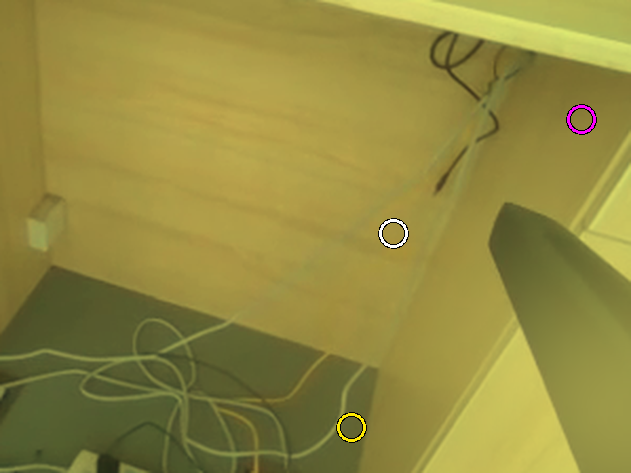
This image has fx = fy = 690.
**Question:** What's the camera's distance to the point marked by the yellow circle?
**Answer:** In camera coordinates, the point marked by the yellow circle has a depth of 133.7 centimetres.

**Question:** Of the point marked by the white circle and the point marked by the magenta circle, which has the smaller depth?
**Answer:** Of the point marked by the white circle and the point marked by the magenta circle, the one in front from the camera's view is the point marked by the magenta circle.

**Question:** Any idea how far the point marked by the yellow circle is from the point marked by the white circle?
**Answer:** The distance of the point marked by the yellow circle from the point marked by the white circle is about 38.2 centimetres.

